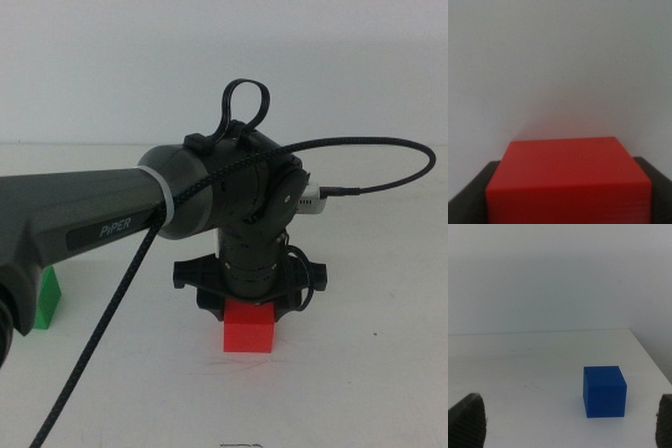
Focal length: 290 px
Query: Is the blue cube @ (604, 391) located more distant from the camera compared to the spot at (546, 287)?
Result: No
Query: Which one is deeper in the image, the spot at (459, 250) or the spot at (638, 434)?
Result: The spot at (459, 250)
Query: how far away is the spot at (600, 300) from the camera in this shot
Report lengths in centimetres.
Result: 64.4 cm
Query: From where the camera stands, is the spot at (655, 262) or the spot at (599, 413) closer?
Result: The spot at (599, 413)
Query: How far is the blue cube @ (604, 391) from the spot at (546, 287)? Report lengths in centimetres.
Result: 32.6 cm
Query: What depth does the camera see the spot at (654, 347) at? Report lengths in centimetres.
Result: 70.1 cm
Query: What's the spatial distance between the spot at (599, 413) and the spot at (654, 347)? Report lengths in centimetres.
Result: 37.6 cm
